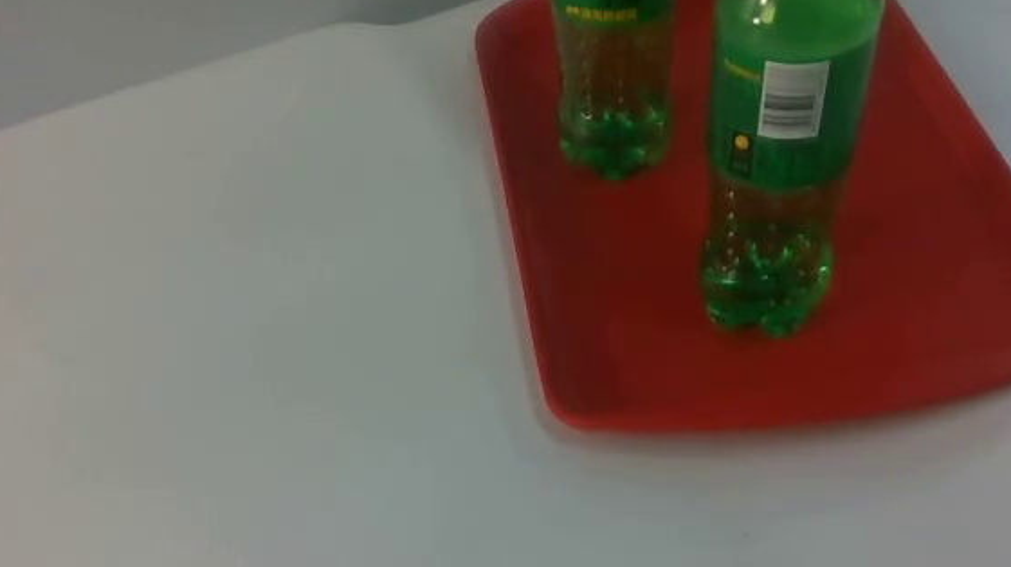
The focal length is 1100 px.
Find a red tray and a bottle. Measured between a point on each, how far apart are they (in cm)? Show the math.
Red tray: pixel (954, 301), depth ≈ 53.1 cm
Bottle: pixel (799, 11), depth ≈ 40.6 cm
Difference across the image ≈ 14.2 cm
Depth difference = 53.1 - 40.6 = 12.5 cm
Straight-line distance = √(difference across the image² + depth difference²) = √(14.2² + 12.5²) = 18.9 cm
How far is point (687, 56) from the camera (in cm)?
67.9
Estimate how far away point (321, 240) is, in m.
0.604
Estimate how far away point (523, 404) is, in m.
0.516
